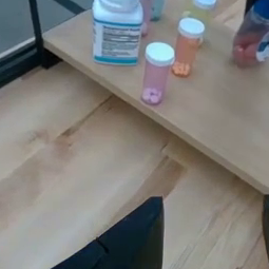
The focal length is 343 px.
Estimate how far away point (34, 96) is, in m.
0.386
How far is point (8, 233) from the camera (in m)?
0.294
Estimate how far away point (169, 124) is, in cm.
34.8
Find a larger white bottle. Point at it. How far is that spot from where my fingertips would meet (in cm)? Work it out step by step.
Where the fingertips would meet: at (213, 211), depth ≈ 11.0 cm
Larger white bottle: at (116, 20), depth ≈ 33.1 cm
Forward = object depth - fingertip depth = 33.1 - 11.0 = 22.1 cm
Right of the fingertips ≈ -7.3 cm
Down from the fingertips ≈ -14.7 cm
Total distance = √(forward² + right² + down²) = √(22.1² + (-7.3)² + (-14.7)²) = 27.5 cm
